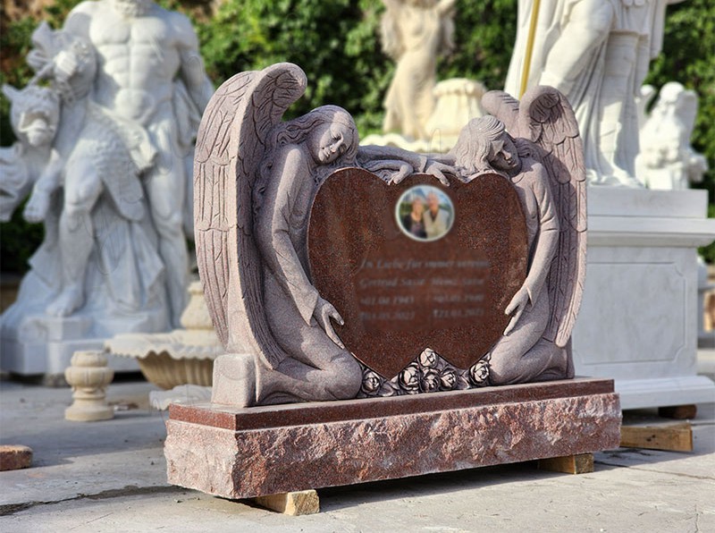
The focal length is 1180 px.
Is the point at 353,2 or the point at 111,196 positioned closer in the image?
the point at 111,196

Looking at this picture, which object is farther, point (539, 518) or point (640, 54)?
point (640, 54)

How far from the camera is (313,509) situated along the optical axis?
4711mm

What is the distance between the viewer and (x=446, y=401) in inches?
204

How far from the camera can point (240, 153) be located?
190 inches

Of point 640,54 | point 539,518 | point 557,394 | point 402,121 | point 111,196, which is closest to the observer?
point 539,518

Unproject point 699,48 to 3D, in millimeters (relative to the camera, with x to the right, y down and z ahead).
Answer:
(5202, -3312, 18016)

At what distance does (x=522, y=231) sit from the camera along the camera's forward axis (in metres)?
5.62

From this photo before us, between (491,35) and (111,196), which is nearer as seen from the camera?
(111,196)

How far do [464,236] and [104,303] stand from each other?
18.5 ft

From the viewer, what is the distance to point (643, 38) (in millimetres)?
7980

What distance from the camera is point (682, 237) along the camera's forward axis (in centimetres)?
752

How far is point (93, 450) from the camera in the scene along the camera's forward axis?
6.49 meters

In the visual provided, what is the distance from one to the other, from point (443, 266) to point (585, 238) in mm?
883

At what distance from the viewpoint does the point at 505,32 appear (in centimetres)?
1783

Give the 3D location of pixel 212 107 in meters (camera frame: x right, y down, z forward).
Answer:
(-0.61, -0.67, 5.01)

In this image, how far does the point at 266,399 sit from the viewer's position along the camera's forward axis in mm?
4820

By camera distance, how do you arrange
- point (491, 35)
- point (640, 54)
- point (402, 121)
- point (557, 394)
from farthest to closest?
point (491, 35) → point (402, 121) → point (640, 54) → point (557, 394)

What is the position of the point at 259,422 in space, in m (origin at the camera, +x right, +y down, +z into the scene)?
(-0.38, 0.61, 4.64)

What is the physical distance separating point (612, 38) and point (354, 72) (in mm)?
10400

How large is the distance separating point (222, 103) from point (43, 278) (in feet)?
19.6

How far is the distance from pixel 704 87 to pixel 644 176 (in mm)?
4485

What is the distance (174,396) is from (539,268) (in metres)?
2.70
